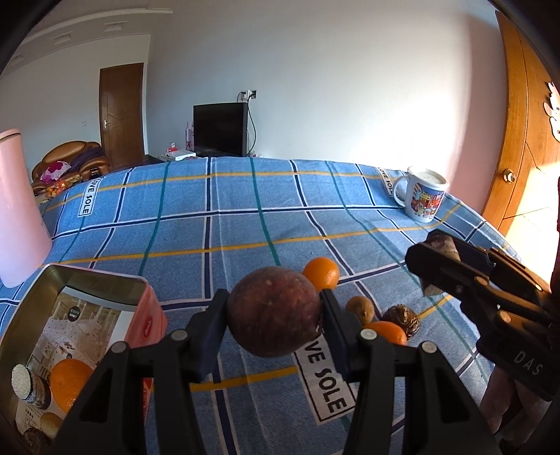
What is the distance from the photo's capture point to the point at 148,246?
239 millimetres

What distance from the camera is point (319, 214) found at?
342 mm

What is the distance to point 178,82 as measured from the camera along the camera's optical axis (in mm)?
2017

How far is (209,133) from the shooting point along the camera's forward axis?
1.679m

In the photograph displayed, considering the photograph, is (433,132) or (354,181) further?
(433,132)

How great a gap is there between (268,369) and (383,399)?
11.1 cm

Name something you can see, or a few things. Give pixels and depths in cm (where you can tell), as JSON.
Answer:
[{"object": "orange", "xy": [68, 382]}, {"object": "blue checked cloth", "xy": [245, 217], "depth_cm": 31.2}, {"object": "round brown-purple fruit", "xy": [275, 312], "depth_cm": 9.1}]

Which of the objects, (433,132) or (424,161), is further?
(424,161)

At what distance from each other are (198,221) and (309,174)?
0.722 ft

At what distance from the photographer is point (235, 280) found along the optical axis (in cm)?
20.9

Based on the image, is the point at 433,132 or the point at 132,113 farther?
the point at 132,113

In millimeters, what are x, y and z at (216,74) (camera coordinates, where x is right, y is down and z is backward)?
(-552, -1590, -1558)

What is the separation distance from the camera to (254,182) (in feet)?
1.164

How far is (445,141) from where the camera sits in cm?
73.1

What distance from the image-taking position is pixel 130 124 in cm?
295.1

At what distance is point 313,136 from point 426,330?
52.55 inches

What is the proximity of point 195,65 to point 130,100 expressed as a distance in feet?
7.108

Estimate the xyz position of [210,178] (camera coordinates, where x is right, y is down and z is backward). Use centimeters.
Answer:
(-10.7, -10.3, -33.8)
